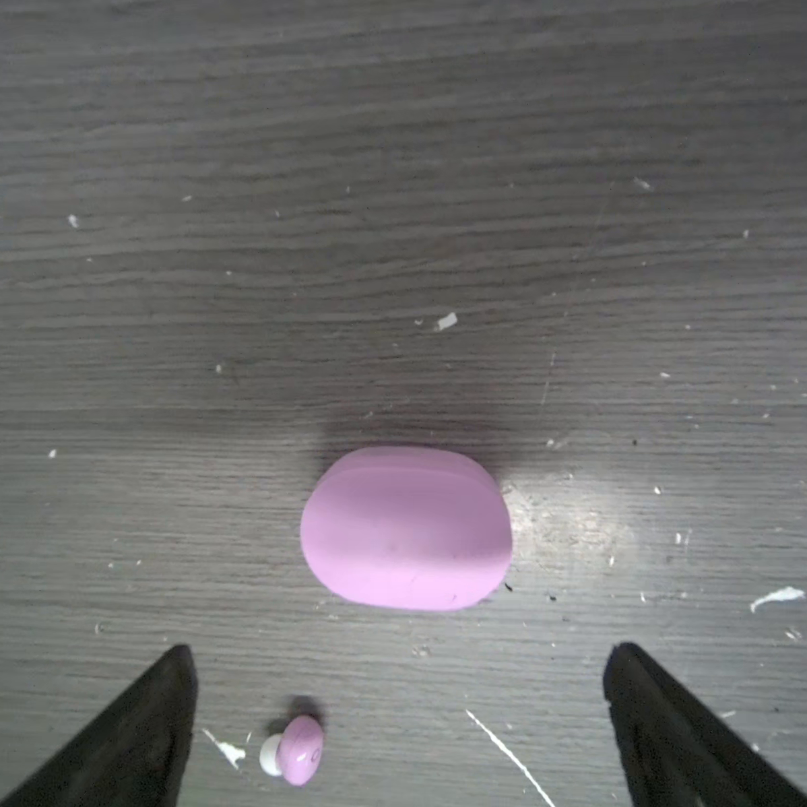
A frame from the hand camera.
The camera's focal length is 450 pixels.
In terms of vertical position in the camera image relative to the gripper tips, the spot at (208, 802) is further down.
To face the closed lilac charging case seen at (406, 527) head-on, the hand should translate 0.1 cm right and 0.7 cm up.
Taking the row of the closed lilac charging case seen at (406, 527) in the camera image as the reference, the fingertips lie below it.
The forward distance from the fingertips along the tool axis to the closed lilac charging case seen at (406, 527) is 3.3 cm.
